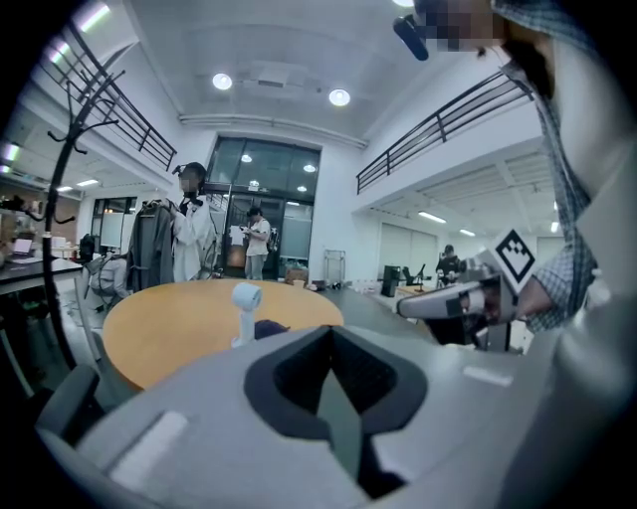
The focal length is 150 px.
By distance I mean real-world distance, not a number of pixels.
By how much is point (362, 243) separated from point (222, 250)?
12.996ft

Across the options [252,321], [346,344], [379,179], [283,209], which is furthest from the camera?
[283,209]

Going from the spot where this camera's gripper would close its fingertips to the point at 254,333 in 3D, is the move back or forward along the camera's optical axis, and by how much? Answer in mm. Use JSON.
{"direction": "forward", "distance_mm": 236}

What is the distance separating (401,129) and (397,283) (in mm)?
4067

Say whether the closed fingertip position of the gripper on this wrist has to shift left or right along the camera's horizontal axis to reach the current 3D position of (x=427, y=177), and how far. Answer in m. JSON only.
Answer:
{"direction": "right", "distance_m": 1.574}

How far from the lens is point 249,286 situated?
0.325 meters

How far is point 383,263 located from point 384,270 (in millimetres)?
219

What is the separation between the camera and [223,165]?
3.530 m

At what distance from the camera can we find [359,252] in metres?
4.276

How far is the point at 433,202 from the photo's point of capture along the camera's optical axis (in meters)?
2.774

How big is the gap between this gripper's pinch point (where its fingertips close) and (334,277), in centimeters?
409.0

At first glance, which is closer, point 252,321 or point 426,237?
point 252,321

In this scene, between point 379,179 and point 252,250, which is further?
point 379,179

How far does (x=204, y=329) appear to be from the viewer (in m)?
0.352

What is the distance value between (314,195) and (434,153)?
3.115 meters

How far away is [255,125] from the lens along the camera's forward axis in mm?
3318

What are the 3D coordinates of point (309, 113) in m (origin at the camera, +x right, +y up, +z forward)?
(-0.335, 3.500, 2.968)

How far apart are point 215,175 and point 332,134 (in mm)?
3541

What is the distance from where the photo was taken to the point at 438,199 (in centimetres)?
265.3

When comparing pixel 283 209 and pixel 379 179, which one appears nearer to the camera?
pixel 379 179

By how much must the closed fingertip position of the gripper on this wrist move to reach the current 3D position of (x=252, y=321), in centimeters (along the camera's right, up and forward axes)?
(-17.5, -11.3, 21.0)

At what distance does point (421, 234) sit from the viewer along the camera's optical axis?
4.727m

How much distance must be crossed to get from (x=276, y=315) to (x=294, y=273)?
3107 mm

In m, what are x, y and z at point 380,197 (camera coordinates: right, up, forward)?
(1.247, 1.175, 2.974)

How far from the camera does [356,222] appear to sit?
13.804ft

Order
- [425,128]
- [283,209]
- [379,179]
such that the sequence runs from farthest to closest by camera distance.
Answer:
[283,209] → [379,179] → [425,128]

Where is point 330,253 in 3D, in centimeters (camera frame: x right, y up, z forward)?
(23.8, -2.4, 409.1)
